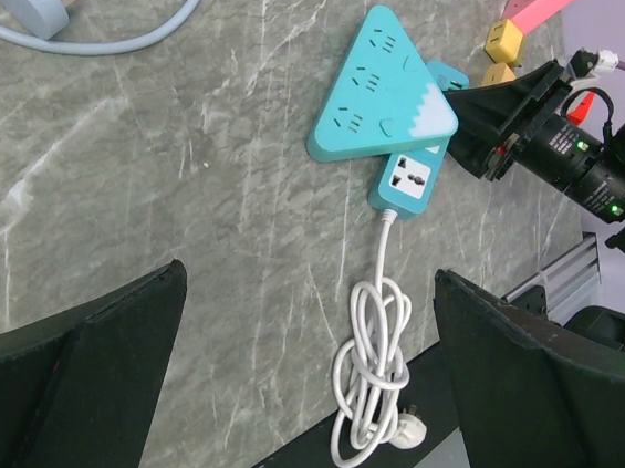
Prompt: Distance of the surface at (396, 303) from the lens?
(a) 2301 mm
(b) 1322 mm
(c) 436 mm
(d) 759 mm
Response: (c)

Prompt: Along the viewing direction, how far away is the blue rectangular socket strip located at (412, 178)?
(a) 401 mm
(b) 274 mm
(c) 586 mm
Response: (a)

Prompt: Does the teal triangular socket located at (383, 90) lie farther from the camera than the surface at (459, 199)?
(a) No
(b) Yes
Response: (a)

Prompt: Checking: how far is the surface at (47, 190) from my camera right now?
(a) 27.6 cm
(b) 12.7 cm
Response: (a)

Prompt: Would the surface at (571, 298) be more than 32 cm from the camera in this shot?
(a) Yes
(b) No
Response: (a)

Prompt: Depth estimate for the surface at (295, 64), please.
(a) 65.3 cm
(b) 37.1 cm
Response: (b)

